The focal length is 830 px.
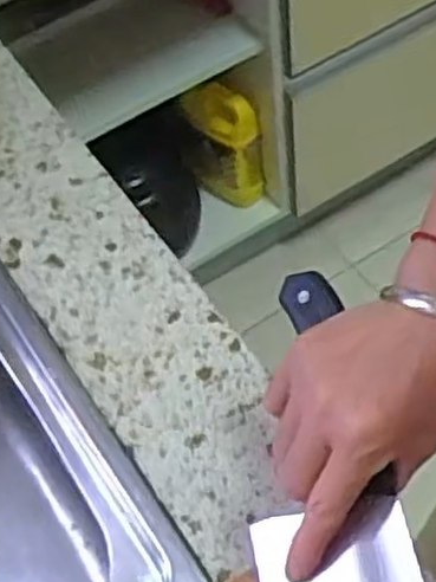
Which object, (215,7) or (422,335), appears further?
(215,7)

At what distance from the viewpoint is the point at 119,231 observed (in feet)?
2.097

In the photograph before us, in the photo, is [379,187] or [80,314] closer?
[80,314]

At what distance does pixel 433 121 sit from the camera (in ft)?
4.834

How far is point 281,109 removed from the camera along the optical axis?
4.424 feet

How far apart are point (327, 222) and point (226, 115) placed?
0.372 metres

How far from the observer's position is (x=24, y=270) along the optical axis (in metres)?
0.630

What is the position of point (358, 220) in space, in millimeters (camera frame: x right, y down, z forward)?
(278, -136, 1660)

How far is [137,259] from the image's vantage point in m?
0.622

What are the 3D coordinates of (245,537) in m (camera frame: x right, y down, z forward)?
(0.016, 0.150, 0.494)

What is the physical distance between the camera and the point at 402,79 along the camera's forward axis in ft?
4.522

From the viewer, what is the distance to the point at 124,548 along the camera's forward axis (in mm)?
520

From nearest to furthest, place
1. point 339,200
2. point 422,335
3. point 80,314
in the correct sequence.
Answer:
1. point 422,335
2. point 80,314
3. point 339,200

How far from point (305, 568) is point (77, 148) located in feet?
1.357

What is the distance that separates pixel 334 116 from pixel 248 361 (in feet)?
2.968

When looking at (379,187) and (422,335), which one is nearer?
(422,335)

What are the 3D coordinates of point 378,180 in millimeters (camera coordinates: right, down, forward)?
(304, -205, 1591)

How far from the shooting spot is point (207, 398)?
551mm

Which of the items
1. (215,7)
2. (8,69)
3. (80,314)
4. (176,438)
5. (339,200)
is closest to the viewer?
(176,438)

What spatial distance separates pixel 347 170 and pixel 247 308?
31.7cm

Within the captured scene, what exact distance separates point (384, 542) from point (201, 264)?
113.1 centimetres

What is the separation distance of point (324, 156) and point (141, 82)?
388 mm

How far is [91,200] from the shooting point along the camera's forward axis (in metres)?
0.659
